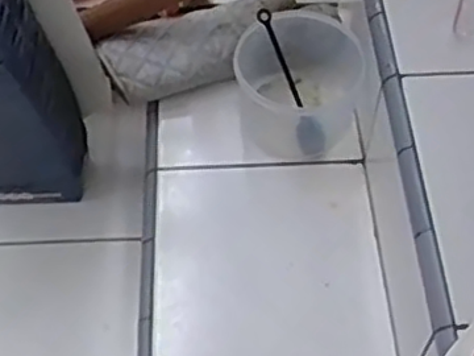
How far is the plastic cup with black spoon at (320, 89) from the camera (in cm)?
102.9
